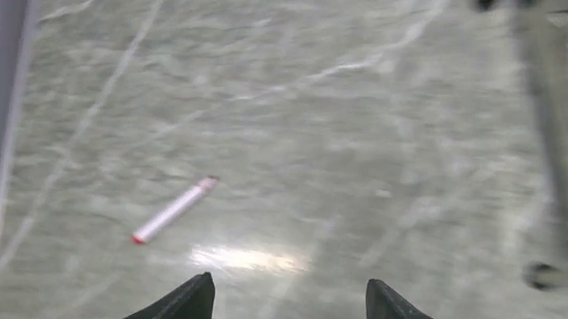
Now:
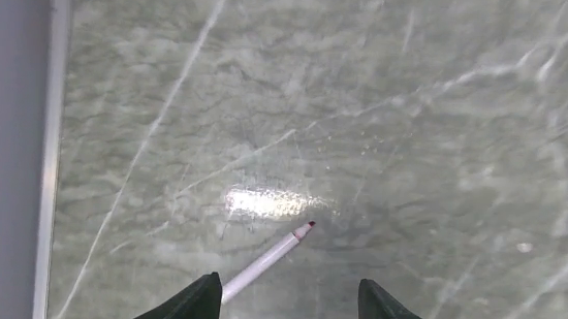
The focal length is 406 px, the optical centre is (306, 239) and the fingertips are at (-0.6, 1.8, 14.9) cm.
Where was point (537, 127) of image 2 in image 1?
[384, 105]
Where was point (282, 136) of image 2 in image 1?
[193, 115]
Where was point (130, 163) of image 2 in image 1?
[73, 137]
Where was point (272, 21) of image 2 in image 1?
[185, 35]
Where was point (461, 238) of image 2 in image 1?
[333, 188]
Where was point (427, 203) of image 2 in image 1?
[305, 162]
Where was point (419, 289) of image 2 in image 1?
[302, 228]
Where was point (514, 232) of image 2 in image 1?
[374, 182]
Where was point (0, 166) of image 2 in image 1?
out of view
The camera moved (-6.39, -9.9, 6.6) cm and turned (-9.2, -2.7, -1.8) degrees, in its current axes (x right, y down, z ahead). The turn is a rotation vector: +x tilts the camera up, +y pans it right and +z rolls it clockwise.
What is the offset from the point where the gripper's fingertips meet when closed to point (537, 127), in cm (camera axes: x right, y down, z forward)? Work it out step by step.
In image 1: (384, 105)
Lens distortion: small
Without the rotation = (384, 105) rotated by (9.2, 2.7, 1.8) degrees = (416, 29)
Disparity in x = 416 - 537 = -121 px
Pixels from centre = 416 - 306 = 110 px
Depth = (focal length · move right - pixels from centre · move ahead) / disparity = (406 · (-6.39) - 110 · 6.6) / (-121) = (-2594.34 - 726) / (-121) = -3320.34 / (-121) = 27.4 cm
Right of the camera ≈ 15.8 cm
Down from the camera ≈ -7.6 cm
From the fingertips = (right, down, depth) - fingertips = (15.8, -7.6, 27.4) - (-0.6, 1.8, 14.9) = (16.4, -9.4, 12.5) cm
Between the fingers? no
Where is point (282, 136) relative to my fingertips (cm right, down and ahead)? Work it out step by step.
In image 1: (193, 115)
Lens distortion: small
Without the rotation = (193, 115) rotated by (9.2, 2.7, 1.8) degrees = (212, 38)
Disparity in y = 38 - 136 = -98 px
Pixels from centre = 38 - 239 = -201 px
Depth = (focal length · move down - pixels from centre · move ahead) / disparity = (406 · (-9.9) - (-201) · 6.6) / (-98) = (-4019.4 - (-1326.6)) / (-98) = -2692.8 / (-98) = 27.5 cm
Right of the camera = (x - centre x) · depth / focal length = (282 - 306) · 27.5 / 406 = -1.6 cm
Down from the camera = (y - centre y) · depth / focal length = (136 - 239) · 27.5 / 406 = -7.0 cm
From the fingertips = (right, down, depth) - fingertips = (-1.6, -7.0, 27.5) - (-0.6, 1.8, 14.9) = (-1.0, -8.8, 12.6) cm
Between the fingers? no
